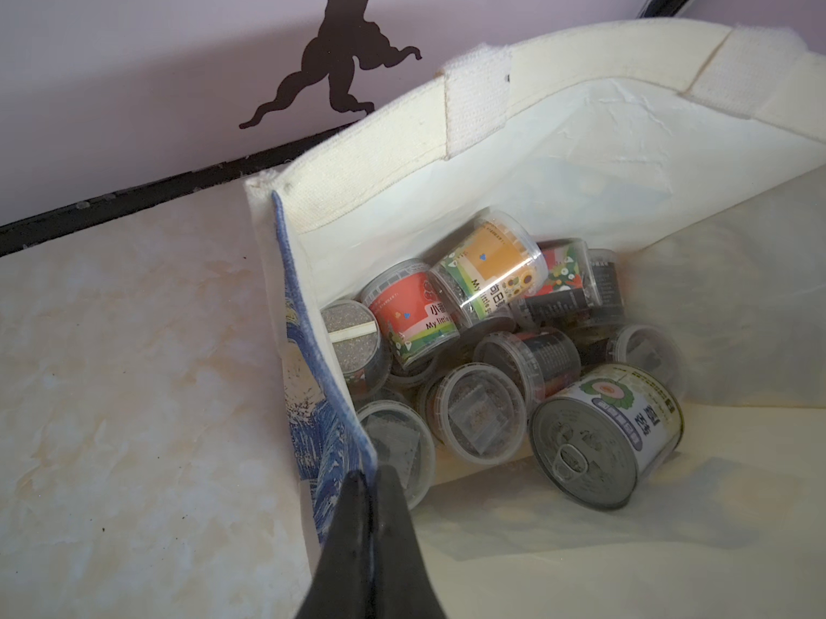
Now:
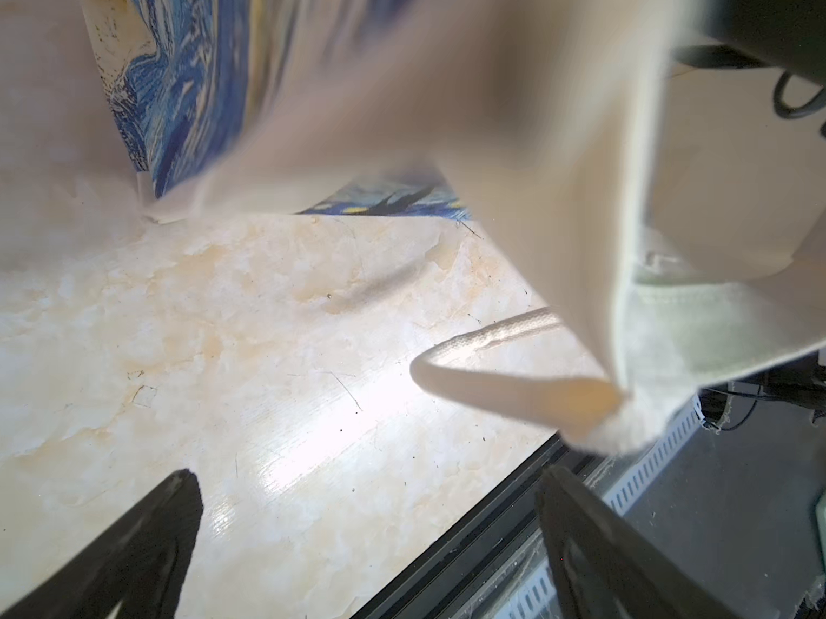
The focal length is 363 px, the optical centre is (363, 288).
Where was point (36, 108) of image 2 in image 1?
[262, 471]
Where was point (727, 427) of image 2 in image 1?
out of view
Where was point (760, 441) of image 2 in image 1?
out of view
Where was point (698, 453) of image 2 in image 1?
out of view
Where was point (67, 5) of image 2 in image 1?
[281, 395]
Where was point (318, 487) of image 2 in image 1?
out of view
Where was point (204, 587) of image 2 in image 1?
out of view
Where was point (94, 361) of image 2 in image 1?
out of view
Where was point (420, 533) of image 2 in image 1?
out of view
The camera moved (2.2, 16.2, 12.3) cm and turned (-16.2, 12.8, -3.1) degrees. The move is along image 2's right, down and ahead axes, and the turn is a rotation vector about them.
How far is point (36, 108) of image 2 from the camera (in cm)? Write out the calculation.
In image 1: (262, 471)
Lens distortion: small, but non-square pixels can throw off triangulation
Estimated depth ≈ 22.5 cm
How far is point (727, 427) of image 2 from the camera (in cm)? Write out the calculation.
In image 1: out of view, so can't triangulate
Estimated depth ≈ 49.1 cm
